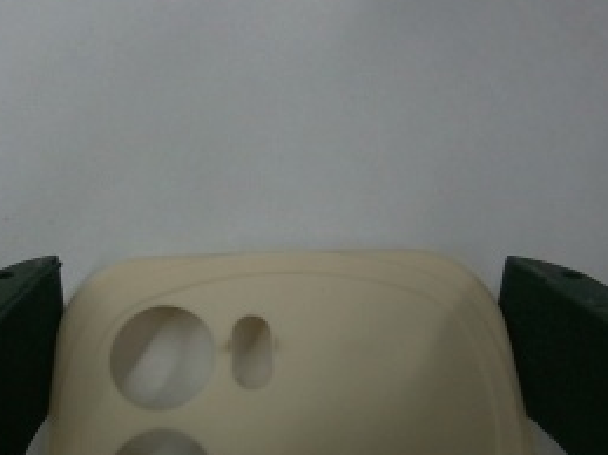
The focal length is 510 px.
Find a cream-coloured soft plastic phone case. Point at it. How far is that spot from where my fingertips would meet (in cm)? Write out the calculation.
Where the fingertips would meet: pixel (279, 280), depth ≈ 11.4 cm
Cream-coloured soft plastic phone case: pixel (287, 392), depth ≈ 8.0 cm
Ahead = object depth - fingertip depth = 8.0 - 11.4 = -3.4 cm
Right of the fingertips ≈ -0.2 cm
Down from the fingertips ≈ 1.6 cm
Distance = √(ahead² + right² + down²) = √((-3.4)² + (-0.2)² + 1.6²) = 3.8 cm
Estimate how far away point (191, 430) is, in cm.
7.9
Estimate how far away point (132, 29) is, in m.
0.134
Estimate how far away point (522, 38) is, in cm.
13.4
